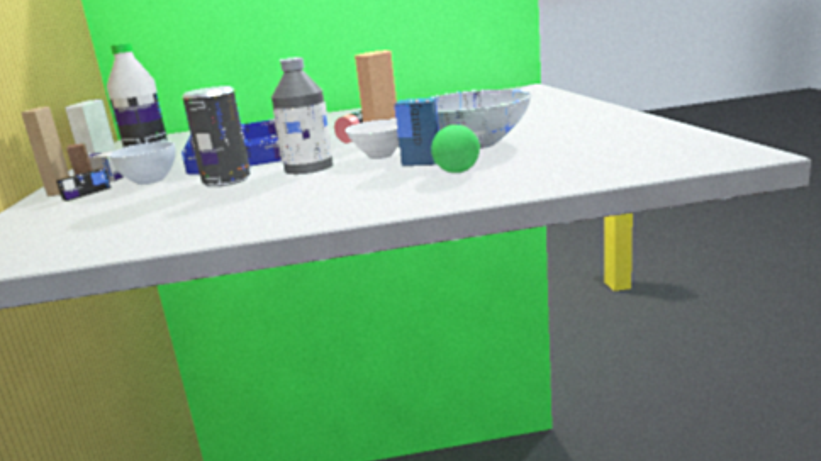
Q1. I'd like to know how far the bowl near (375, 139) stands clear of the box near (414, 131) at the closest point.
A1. About 1.5 cm.

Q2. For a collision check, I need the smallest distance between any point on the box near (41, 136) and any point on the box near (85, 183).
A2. About 3.6 cm.

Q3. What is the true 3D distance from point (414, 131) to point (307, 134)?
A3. About 14.0 cm.

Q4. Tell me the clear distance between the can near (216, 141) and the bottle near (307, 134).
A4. About 4.4 cm.

